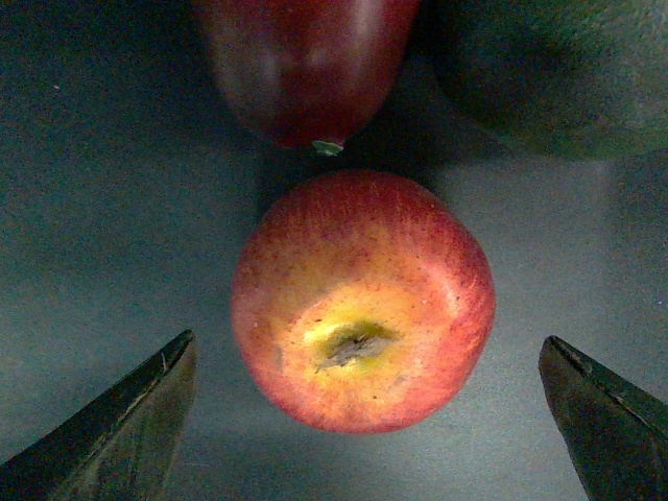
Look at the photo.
What distance separates the dark red fruit at x=304, y=67 from the camera, in centimeters?
Answer: 9.9
Give me the direct distance from the apple at x=363, y=303 to the dark grey desk at x=94, y=208. Report lengths in centimeters.
Answer: 12.1
which is nearer, the apple at x=363, y=303 or the dark grey desk at x=94, y=208
Answer: apple
what is distance between the dark green fruit at x=553, y=73 and the dark red fruit at x=304, y=67
Report lengths in centimeters.
Answer: 5.8
Quick one: how much further out is the dark green fruit at x=553, y=73 than the spot at pixel x=90, y=448, in centimeters?
Answer: 3.0
